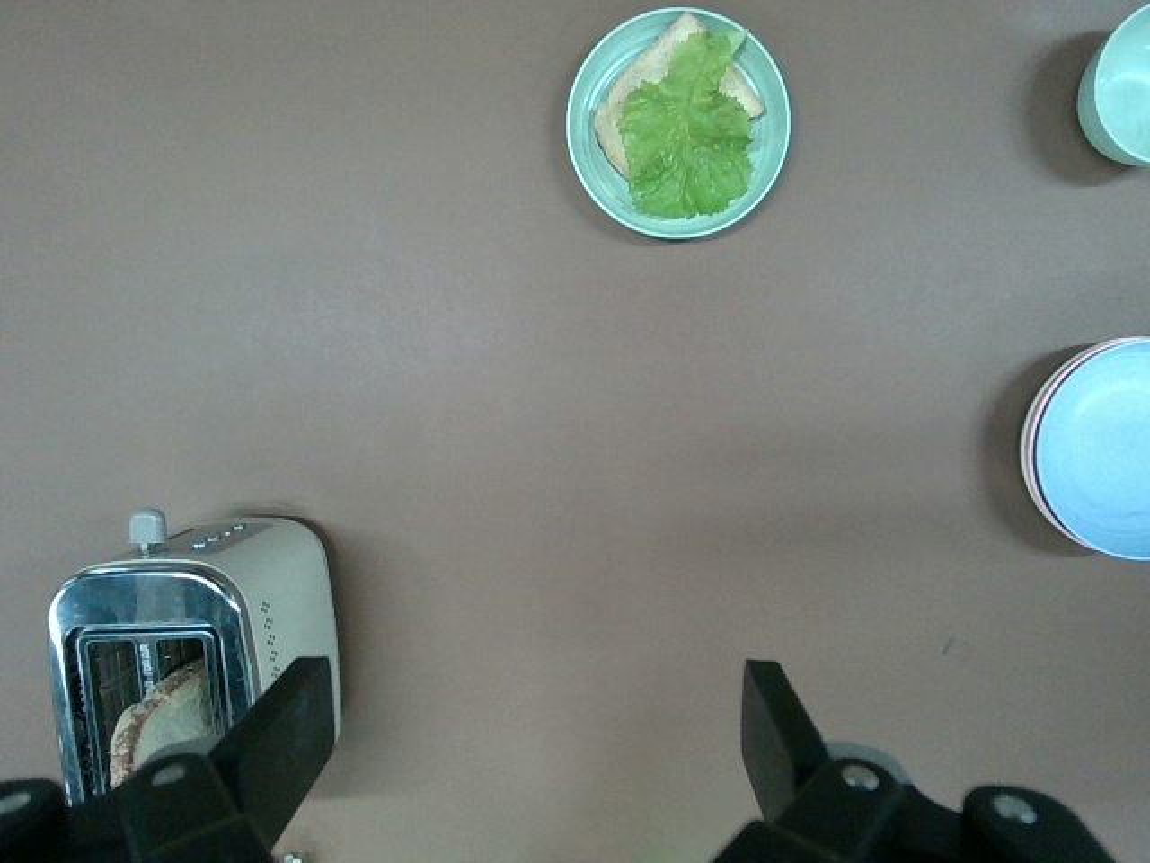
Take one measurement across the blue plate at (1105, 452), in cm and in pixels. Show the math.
Actual size ≈ 17.5 cm
Opposite edges: (1092, 356), (1092, 547)
Size in pixels = 547 − 356 = 191 px
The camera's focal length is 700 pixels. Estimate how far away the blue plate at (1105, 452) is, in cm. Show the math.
Depth = focal length × actual size / size in pixels = 700 × 17.5 / 191 = 64.1 cm
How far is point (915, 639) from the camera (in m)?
0.684
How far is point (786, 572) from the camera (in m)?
0.677
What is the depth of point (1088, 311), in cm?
64.6
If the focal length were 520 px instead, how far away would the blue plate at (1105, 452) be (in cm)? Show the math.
Depth = focal length × actual size / size in pixels = 520 × 17.5 / 191 = 47.6 cm
